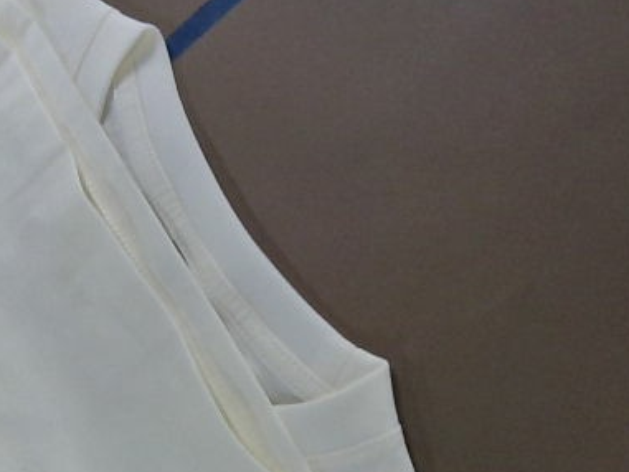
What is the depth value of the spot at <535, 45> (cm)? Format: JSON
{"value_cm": 26.5}
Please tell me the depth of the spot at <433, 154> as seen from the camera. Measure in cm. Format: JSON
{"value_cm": 27.5}
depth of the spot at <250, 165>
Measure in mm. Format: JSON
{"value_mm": 299}
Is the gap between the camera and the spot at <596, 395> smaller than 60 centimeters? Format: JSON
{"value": true}
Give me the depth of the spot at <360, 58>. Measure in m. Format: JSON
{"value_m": 0.286}
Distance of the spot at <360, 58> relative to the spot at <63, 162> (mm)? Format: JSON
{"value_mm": 134}
